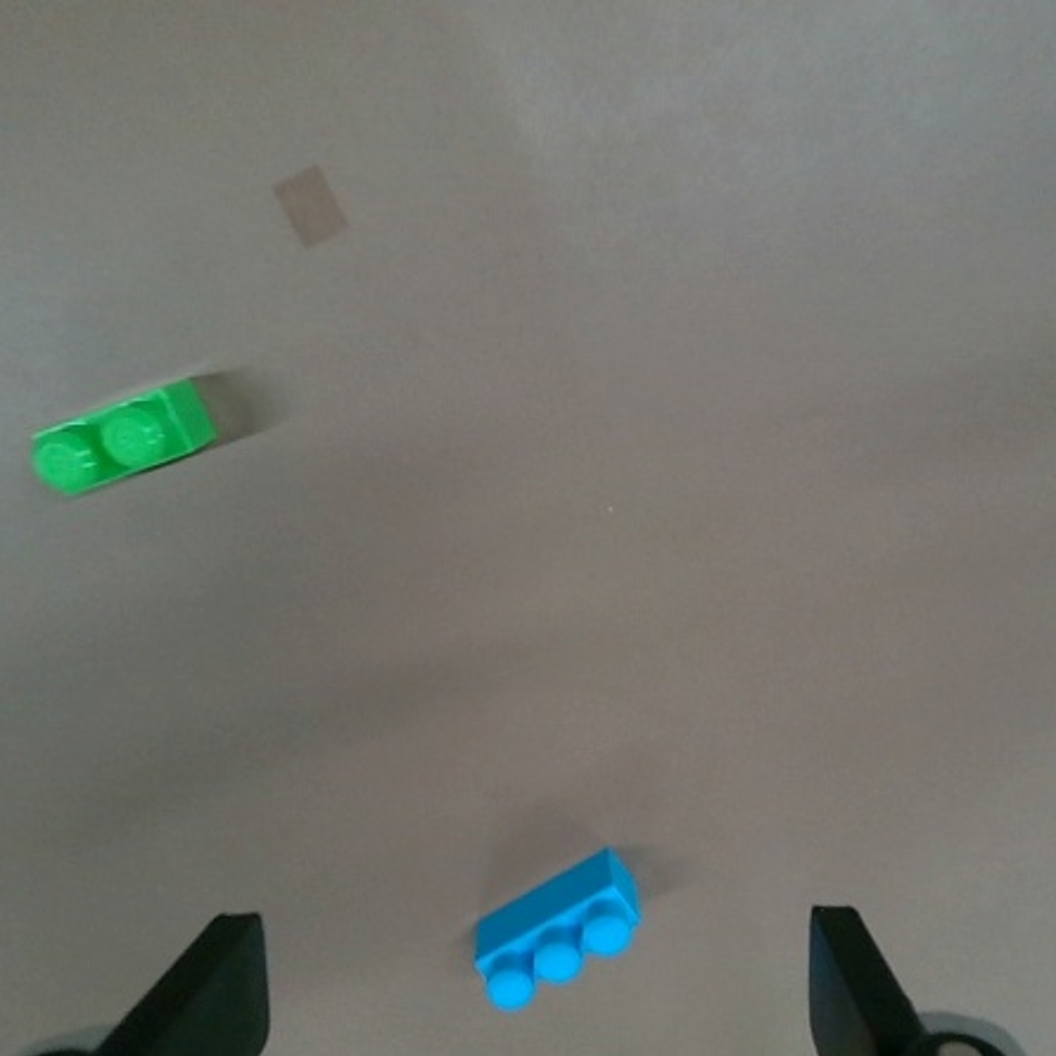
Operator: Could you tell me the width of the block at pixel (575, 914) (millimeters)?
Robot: 54
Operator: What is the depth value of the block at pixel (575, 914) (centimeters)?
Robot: 51.2
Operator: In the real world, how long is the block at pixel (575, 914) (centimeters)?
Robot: 9.9
